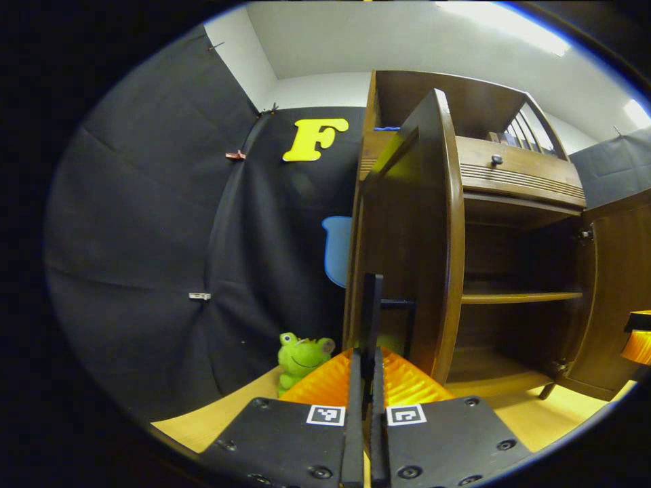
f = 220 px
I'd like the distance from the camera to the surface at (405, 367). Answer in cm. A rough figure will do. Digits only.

10

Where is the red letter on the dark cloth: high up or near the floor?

The letter is yellow, and it's high up.

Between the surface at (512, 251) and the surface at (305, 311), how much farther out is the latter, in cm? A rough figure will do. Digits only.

26

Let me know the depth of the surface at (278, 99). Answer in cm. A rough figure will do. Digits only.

129

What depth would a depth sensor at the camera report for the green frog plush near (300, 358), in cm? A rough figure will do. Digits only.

44

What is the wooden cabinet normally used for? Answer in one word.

Storage

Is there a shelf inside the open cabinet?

Yes, there is a shelf inside the open cabinet.

